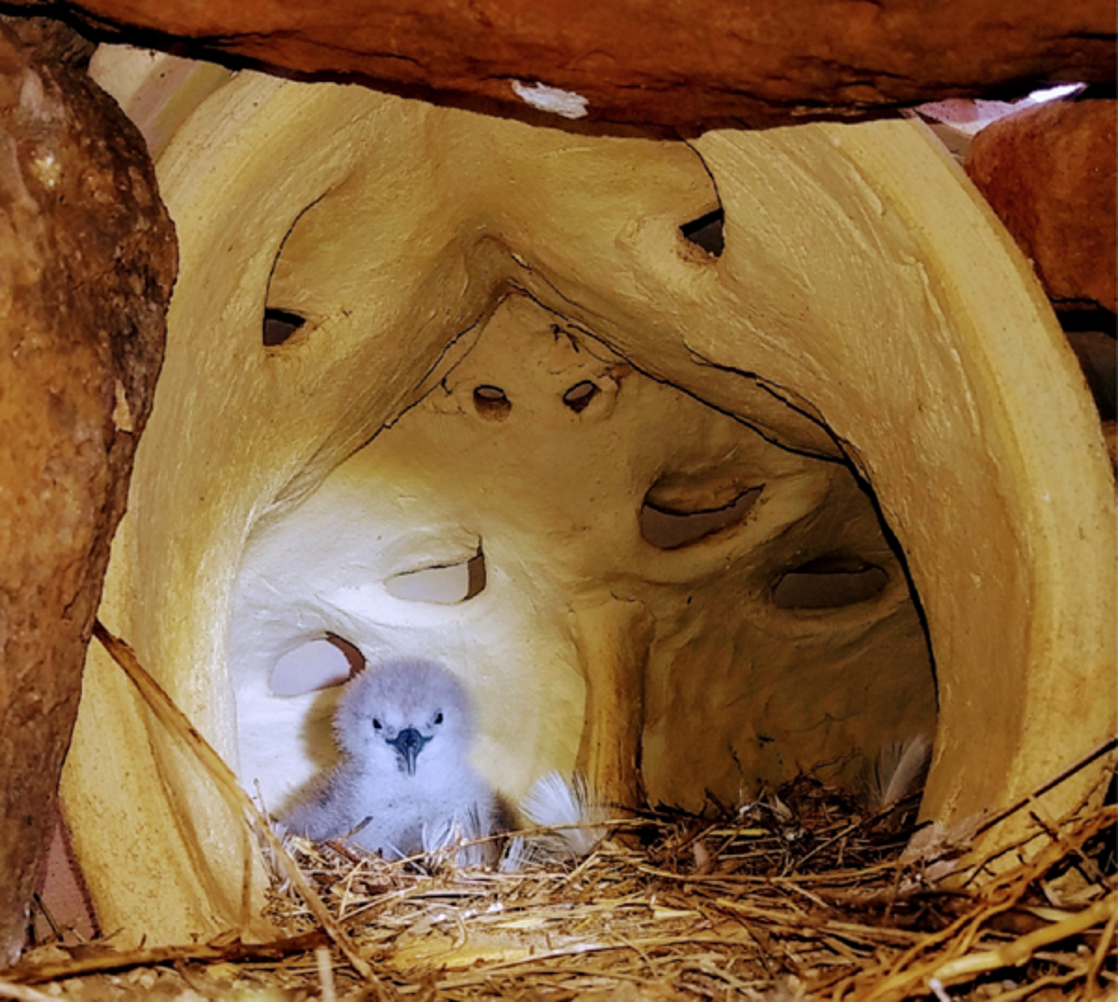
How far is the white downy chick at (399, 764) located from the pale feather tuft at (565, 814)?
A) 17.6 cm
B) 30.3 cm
A)
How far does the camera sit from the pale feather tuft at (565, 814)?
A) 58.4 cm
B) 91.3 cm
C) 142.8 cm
B)
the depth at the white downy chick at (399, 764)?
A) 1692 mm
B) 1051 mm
B)
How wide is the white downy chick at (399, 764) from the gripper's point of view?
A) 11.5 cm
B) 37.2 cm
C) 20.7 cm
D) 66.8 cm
A)
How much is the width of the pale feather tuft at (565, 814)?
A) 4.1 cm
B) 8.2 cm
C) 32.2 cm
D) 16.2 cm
A)
